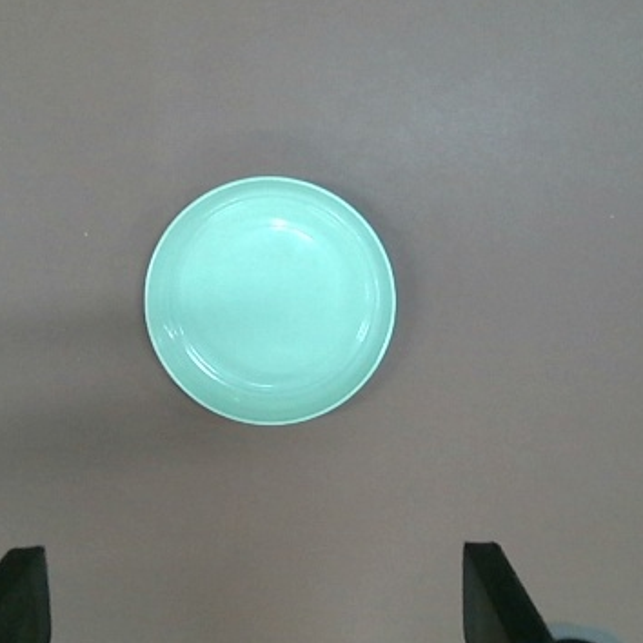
how far forward must the claw go to be level with the pale green plate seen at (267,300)
Report lengths in m. 0.413 metres
wrist camera vertical offset from the gripper's centerline to the pale green plate
Report lengths in m. 0.012 metres up
